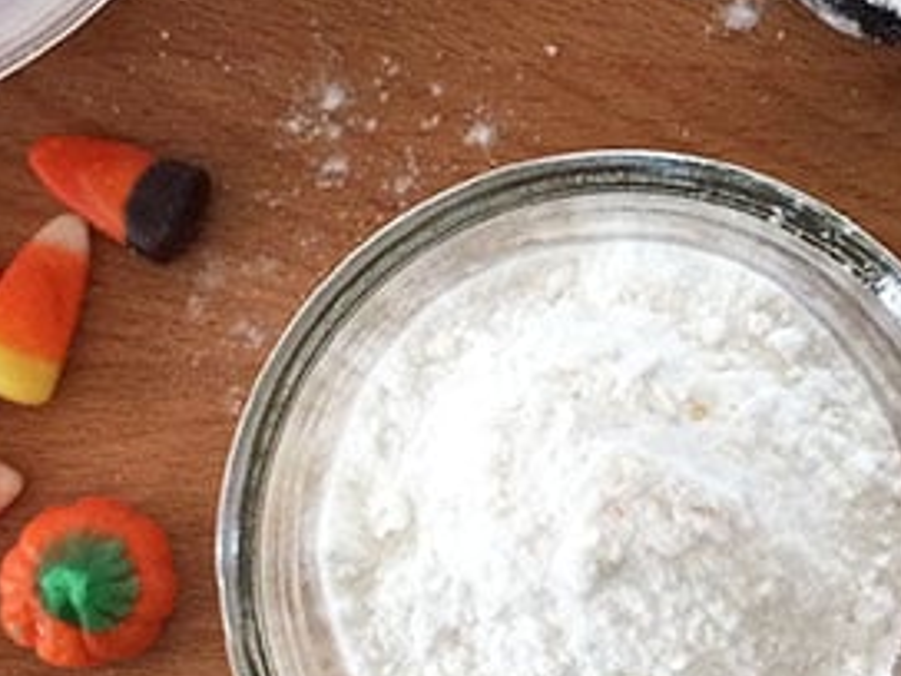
Prompt: Can you tell how far the candy pumpkin is from the camera in cm?
Response: 37

Prompt: Is the spot at column 591, row 508 farther from the camera than the spot at column 710, row 111, or is it the other way around?
Response: spot at column 710, row 111

Prompt: How far is the white flour at column 617, row 538 from me, looking through this camera in cm?
Response: 33

